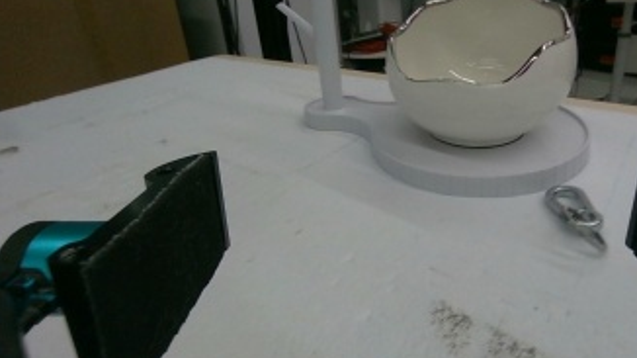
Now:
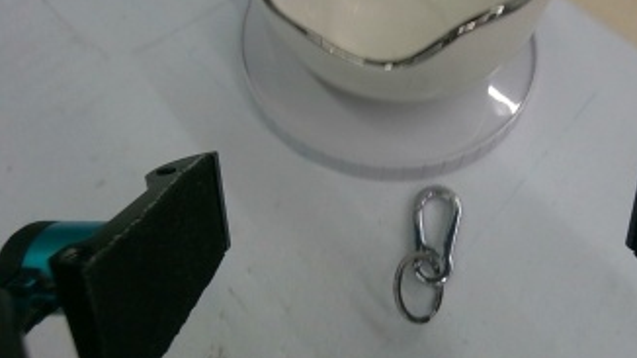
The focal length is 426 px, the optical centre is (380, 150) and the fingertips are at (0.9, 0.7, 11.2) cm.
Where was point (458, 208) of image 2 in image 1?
[582, 191]
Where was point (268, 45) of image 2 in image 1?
[394, 138]
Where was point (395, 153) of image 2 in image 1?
[515, 169]
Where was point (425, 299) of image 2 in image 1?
[588, 246]
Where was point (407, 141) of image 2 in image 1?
[521, 161]
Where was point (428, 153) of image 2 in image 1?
[539, 165]
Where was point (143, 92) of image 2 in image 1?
[312, 186]
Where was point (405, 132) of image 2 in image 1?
[516, 158]
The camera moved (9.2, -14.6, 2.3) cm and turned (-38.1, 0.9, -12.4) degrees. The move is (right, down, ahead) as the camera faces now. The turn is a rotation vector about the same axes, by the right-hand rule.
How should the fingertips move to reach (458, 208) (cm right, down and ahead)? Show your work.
In image 1: (582, 191)
Lens distortion: small
With the camera's turn undone = (582, 191) rotated by (38.1, -0.9, 12.4) degrees = (620, -65)
Disparity in y = -65 - 208 = -273 px
Pixels from centre = -65 - 150 = -215 px
Depth = (focal length * move down - pixels from centre * move ahead) / disparity = (426 * (-14.6) - (-215) * 2.3) / (-273) = (-6219.6 - (-494.5)) / (-273) = -5725.1 / (-273) = 21.0 cm
Right of the camera = (x - centre x) * depth / focal length = (458 - 380) * 21.0 / 426 = 3.8 cm
Down from the camera = (y - centre y) * depth / focal length = (208 - 150) * 21.0 / 426 = 2.9 cm
Offset = (right, down, depth) - fingertips = (3.8, 2.9, 21.0) - (0.9, 0.7, 11.2) = (2.9, 2.2, 9.8) cm
Would closing now pinch that exact spot? no
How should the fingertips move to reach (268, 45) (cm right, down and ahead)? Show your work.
In image 1: (394, 138)
Lens distortion: small
With the camera's turn undone = (394, 138) rotated by (38.1, -0.9, 12.4) degrees = (431, -196)
Disparity in y = -196 - 45 = -241 px
Pixels from centre = -196 - 150 = -346 px
Depth = (focal length * move down - pixels from centre * move ahead) / disparity = (426 * (-14.6) - (-346) * 2.3) / (-241) = (-6219.6 - (-795.8)) / (-241) = -5423.8 / (-241) = 22.5 cm
Right of the camera = (x - centre x) * depth / focal length = (268 - 380) * 22.5 / 426 = -5.9 cm
Down from the camera = (y - centre y) * depth / focal length = (45 - 150) * 22.5 / 426 = -5.5 cm
Offset = (right, down, depth) - fingertips = (-5.9, -5.5, 22.5) - (0.9, 0.7, 11.2) = (-6.8, -6.2, 11.3) cm
Would closing now pinch that exact spot? no
